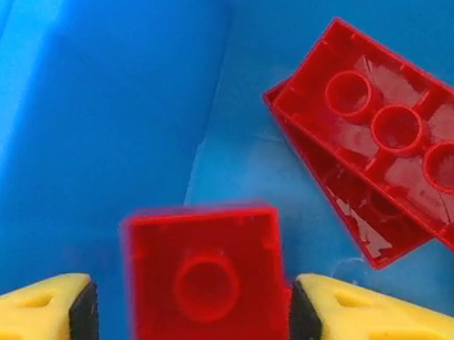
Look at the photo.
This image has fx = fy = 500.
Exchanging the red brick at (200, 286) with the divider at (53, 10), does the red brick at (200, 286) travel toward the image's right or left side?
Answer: Left
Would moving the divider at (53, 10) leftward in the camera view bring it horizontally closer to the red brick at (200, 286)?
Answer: No
